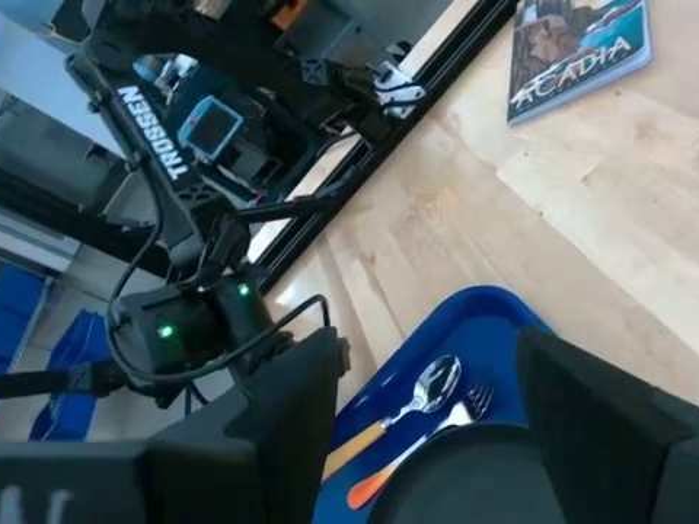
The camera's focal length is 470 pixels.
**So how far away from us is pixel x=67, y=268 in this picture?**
approx. 456.0 cm

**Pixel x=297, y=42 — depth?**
approx. 328.6 cm

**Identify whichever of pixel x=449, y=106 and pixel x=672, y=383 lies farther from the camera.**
pixel x=449, y=106

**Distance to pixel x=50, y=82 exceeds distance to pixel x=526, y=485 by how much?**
approx. 398.9 cm

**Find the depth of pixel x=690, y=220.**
approx. 33.1 cm

